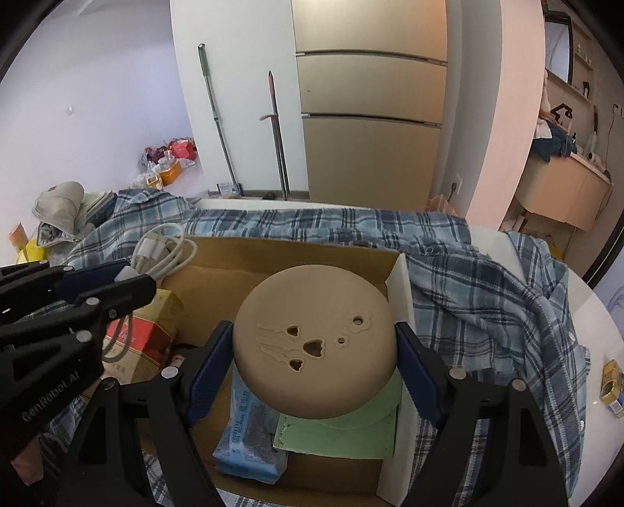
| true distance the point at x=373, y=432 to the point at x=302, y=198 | 158.9 cm. |
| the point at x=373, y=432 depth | 10.9 cm. |
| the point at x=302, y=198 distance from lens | 160.6 cm. |
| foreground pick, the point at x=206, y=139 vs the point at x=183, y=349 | The point at x=183, y=349. |
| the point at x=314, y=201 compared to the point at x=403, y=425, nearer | The point at x=403, y=425. |
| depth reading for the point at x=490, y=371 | 13.6 cm. |
